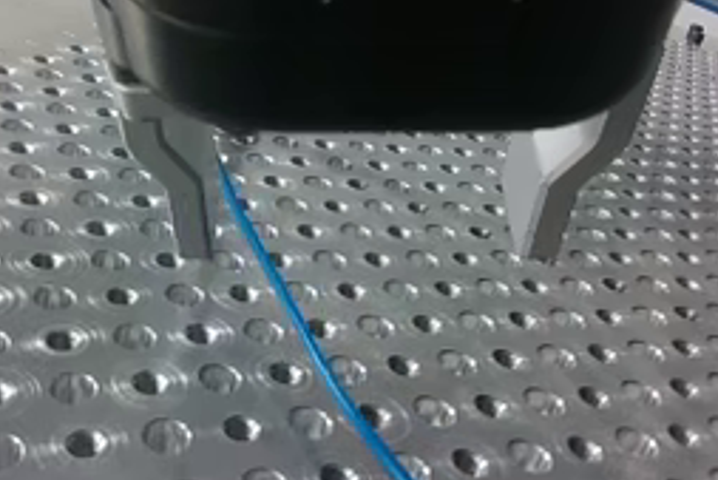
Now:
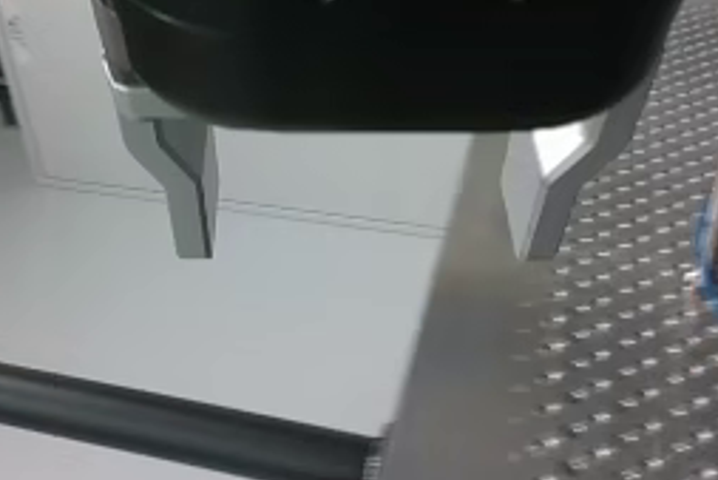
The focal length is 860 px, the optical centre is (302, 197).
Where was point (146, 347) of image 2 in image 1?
out of view
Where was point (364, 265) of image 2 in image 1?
hidden
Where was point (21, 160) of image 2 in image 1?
out of view
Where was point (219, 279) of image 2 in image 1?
hidden
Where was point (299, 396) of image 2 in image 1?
hidden
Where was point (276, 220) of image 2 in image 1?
hidden
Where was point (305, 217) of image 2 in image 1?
hidden
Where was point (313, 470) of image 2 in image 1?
out of view
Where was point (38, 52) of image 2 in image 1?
out of view
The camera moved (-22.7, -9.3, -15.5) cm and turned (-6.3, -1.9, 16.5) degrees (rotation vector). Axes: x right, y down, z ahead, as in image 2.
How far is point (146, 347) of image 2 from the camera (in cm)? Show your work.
Same point in image 1: out of view, so can't triangulate
Depth by eye ≈ 141.1 cm
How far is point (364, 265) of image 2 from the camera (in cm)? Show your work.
Same point in image 1: hidden, so can't triangulate
Depth by eye ≈ 157.3 cm
